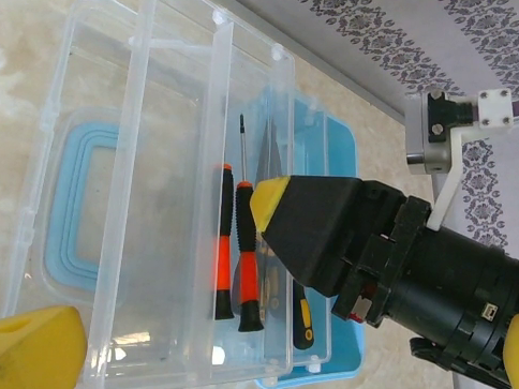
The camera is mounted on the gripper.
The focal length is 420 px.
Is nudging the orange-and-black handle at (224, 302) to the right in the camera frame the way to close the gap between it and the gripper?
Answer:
Yes.
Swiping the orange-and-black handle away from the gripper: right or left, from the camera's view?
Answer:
Left.
